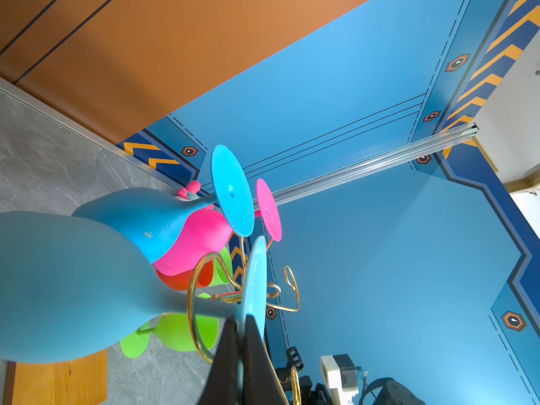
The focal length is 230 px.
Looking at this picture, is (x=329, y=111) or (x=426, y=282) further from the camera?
(x=426, y=282)

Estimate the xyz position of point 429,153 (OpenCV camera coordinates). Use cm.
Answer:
(55.5, -16.5, 88.5)

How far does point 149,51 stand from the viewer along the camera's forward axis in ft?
1.199

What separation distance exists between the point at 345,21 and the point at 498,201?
733 millimetres

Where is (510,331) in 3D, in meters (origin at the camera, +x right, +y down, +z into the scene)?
(0.632, 0.321, 0.704)

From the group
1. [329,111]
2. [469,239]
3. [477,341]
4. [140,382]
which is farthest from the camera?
[469,239]

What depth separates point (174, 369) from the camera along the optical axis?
0.494 metres

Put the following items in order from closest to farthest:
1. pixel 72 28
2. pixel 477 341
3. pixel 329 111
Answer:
pixel 72 28 → pixel 329 111 → pixel 477 341

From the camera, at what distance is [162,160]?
625mm

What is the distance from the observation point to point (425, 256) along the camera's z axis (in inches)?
31.82

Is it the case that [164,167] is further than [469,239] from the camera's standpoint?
No

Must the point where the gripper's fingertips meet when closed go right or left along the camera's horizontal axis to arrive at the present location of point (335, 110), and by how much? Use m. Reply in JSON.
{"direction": "right", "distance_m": 0.182}

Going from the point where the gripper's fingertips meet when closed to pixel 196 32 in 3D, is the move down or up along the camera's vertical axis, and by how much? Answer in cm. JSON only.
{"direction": "up", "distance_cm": 31.5}

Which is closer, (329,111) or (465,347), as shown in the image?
(329,111)

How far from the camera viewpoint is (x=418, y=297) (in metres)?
0.782

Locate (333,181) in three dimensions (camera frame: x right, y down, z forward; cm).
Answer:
(24.3, -8.0, 94.2)

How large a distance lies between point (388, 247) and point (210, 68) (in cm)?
77.2

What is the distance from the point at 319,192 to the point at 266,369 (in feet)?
3.061

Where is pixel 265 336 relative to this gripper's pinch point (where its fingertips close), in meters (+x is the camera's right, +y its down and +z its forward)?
(-0.011, 0.426, 0.781)

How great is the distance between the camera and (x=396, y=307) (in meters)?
0.791

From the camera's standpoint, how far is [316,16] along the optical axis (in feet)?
1.307

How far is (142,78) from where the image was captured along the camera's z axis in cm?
40.1

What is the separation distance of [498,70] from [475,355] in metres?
0.703

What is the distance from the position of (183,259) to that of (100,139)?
38.2 centimetres

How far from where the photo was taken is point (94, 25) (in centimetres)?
31.0

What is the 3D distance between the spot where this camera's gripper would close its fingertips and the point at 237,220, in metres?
0.095

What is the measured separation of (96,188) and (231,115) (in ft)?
1.098
